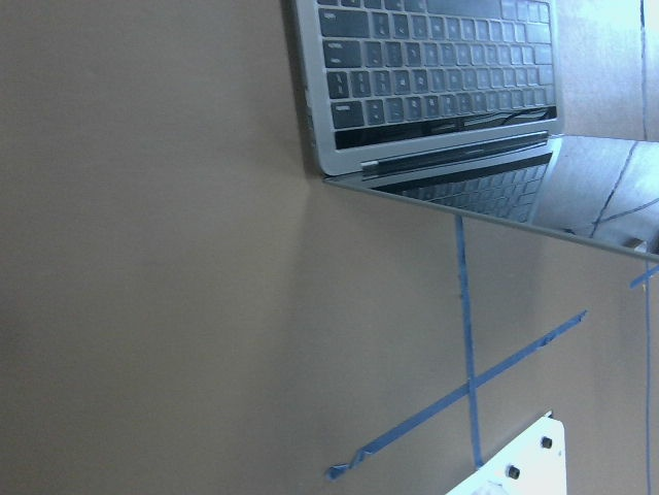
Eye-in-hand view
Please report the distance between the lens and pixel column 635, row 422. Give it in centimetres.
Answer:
65.8 cm
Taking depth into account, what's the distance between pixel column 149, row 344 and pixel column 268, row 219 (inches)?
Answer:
3.7 in
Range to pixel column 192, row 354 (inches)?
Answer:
10.1 in
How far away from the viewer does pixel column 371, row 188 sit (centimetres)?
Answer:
28.1 cm
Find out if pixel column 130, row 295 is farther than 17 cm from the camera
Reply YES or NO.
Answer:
YES
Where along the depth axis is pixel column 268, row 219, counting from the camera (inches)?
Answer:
11.1 in
